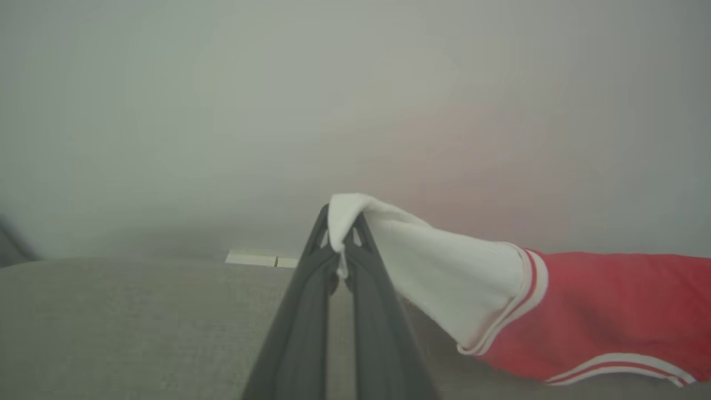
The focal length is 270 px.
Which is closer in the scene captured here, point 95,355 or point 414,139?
point 95,355

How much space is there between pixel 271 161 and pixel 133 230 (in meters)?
0.277

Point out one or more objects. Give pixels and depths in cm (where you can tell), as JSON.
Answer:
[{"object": "garment", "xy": [600, 311]}, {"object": "grey worktop", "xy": [139, 322], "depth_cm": 20.9}]

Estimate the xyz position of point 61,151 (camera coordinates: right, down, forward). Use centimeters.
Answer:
(-45.3, -6.0, 39.9)

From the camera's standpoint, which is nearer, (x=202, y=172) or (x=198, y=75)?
(x=198, y=75)

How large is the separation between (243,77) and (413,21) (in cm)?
20.9

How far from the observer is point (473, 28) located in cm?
29.6

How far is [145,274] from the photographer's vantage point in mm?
249

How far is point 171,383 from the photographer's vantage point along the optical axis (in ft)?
0.582

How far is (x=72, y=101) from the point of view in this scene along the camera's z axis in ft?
1.163

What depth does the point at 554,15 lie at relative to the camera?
287 mm

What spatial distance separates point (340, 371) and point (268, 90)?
312 mm

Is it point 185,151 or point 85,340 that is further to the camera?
point 185,151

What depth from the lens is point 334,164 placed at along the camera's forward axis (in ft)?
1.294

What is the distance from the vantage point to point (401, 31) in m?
0.300

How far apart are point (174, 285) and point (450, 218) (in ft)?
1.240

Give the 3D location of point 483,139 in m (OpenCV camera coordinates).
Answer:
(0.175, -0.069, 0.366)

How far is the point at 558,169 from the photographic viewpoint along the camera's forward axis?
38.7cm
